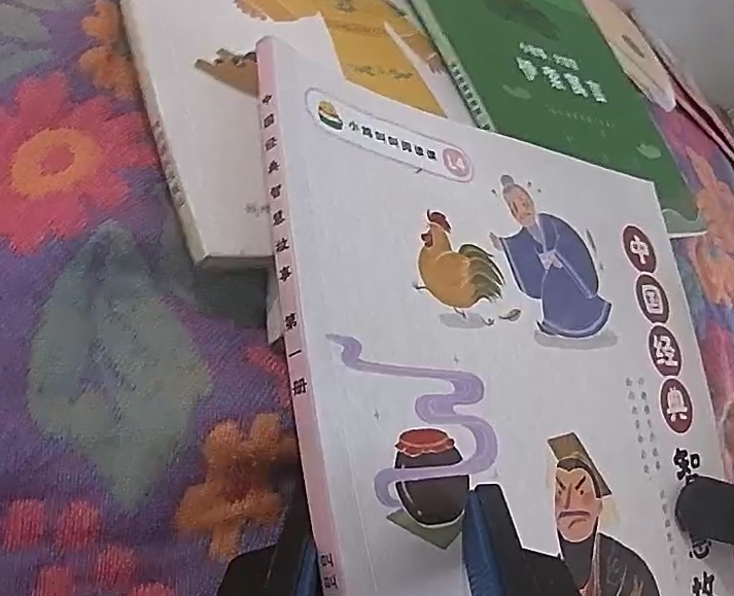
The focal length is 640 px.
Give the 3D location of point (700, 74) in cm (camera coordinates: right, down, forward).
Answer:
(37.1, -25.8, 61.2)

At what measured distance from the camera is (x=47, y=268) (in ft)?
0.346

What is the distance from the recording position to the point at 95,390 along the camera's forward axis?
0.101 meters

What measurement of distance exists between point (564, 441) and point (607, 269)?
0.227 ft

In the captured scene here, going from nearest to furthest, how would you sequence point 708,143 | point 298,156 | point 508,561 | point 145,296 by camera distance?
point 508,561 → point 145,296 → point 298,156 → point 708,143

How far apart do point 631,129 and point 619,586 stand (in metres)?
0.225

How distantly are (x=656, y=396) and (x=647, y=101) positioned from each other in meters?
0.288

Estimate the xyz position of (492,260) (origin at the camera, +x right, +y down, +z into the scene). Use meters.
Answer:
(0.033, -0.010, 0.166)

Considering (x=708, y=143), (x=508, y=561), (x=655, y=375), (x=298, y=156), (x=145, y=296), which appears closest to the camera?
(x=508, y=561)

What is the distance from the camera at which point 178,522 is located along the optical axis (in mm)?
100

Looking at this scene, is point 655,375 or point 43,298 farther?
point 655,375

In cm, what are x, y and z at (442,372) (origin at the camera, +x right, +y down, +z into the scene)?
(1.7, 1.6, 14.0)

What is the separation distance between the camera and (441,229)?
159mm

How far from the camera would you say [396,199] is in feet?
0.507

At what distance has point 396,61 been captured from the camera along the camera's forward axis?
19.5 centimetres

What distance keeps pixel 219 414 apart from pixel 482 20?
8.00 inches

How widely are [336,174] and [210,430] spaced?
0.219 feet

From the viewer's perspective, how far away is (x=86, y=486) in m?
0.093

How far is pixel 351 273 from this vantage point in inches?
5.36

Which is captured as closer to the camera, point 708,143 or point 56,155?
point 56,155

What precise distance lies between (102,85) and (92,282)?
0.052 meters

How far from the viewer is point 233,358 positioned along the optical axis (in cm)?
12.1

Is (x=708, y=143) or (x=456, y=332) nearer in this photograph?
(x=456, y=332)
